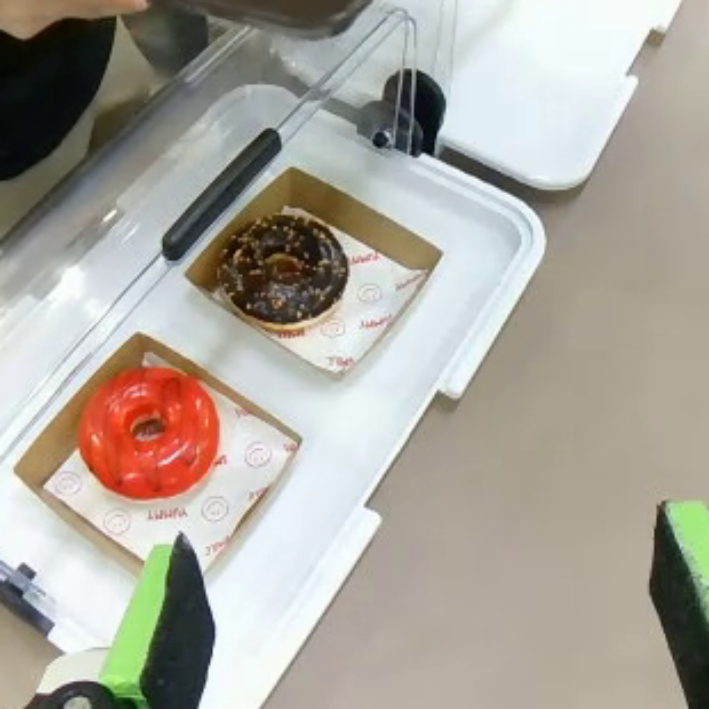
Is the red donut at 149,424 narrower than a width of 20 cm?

Yes

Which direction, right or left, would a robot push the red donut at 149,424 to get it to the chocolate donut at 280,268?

Right

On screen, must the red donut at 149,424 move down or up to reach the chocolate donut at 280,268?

Up

